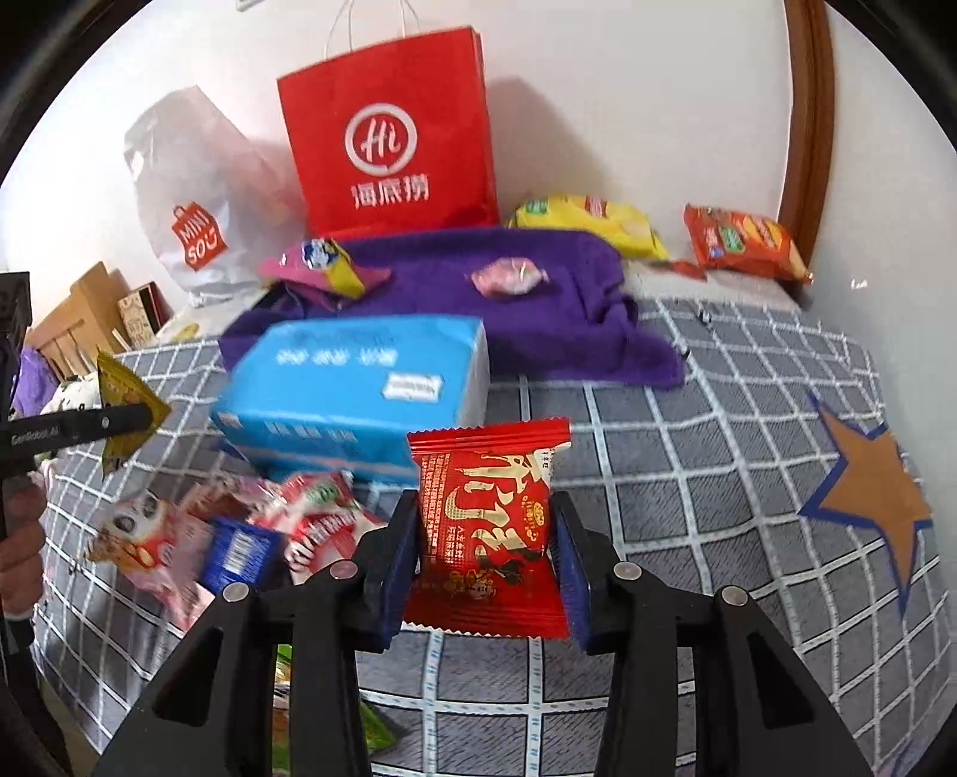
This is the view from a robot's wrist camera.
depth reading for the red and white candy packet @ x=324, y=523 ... 16.0 cm.
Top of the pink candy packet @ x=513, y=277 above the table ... 3.4 cm.
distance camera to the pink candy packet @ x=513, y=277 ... 30.5 cm.
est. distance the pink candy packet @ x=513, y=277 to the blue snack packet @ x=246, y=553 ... 28.4 cm.
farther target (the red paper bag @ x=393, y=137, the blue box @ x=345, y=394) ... The red paper bag.
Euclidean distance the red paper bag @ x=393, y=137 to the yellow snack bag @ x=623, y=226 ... 27.7 cm.
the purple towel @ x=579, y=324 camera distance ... 27.1 cm.
